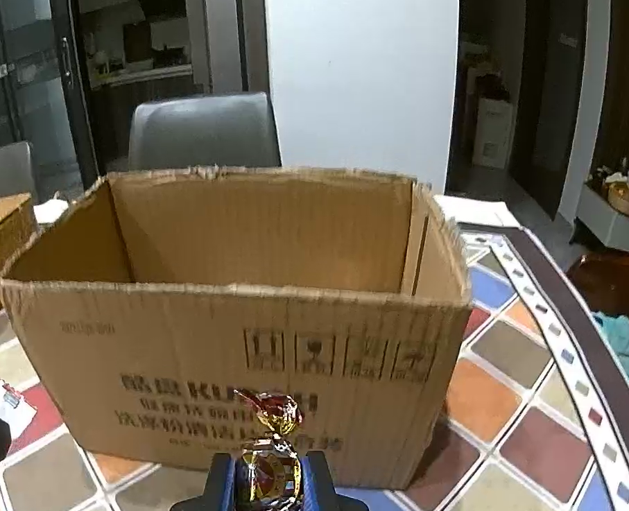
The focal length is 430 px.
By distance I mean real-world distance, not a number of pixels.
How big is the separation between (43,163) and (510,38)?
3.409 meters

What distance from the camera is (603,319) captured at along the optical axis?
634mm

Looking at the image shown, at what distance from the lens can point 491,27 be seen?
3257 millimetres

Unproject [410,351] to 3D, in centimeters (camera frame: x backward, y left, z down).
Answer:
(-17.3, -4.1, 3.9)

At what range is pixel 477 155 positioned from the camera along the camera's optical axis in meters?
3.379

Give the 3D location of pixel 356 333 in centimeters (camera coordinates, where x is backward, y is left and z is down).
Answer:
(-17.1, -1.7, 3.1)

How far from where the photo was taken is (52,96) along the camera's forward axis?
143.0 centimetres

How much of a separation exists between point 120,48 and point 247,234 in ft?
12.831

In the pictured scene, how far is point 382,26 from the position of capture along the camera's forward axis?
3.956ft

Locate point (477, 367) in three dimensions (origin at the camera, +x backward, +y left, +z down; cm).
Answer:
(-34.2, -14.2, 9.0)

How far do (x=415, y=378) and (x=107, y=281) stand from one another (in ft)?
0.780

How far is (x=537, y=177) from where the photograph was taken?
287.7 cm

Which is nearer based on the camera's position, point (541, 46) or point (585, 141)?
point (585, 141)

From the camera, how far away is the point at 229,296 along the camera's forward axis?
167 millimetres

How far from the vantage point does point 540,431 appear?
0.280 metres

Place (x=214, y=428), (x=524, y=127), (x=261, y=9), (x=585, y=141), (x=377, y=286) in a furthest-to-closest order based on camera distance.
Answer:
(x=524, y=127), (x=585, y=141), (x=261, y=9), (x=377, y=286), (x=214, y=428)

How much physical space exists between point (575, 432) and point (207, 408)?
285 millimetres

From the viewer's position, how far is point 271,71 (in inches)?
50.83

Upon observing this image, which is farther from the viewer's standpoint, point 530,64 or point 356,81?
point 530,64

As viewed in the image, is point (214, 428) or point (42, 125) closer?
point (214, 428)

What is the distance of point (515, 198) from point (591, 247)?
0.822 m

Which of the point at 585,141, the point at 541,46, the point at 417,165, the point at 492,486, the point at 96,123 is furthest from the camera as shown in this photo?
the point at 541,46

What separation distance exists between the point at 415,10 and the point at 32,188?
1179 mm
